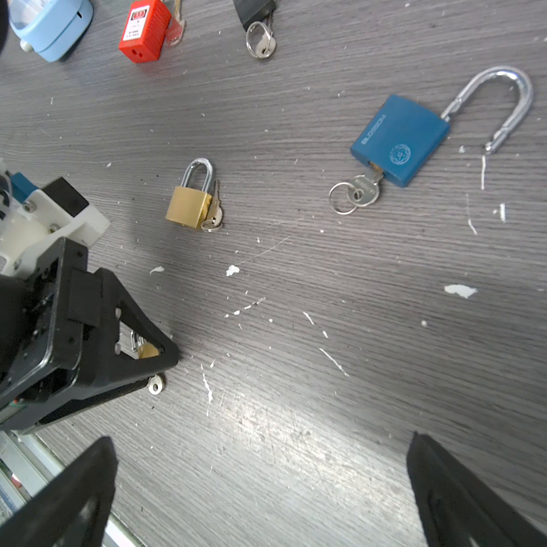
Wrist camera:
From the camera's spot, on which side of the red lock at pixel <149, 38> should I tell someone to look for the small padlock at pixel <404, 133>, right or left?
Right.
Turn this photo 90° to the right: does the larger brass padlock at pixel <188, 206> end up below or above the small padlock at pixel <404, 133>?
Above.
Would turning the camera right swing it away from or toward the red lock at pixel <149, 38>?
Away from.
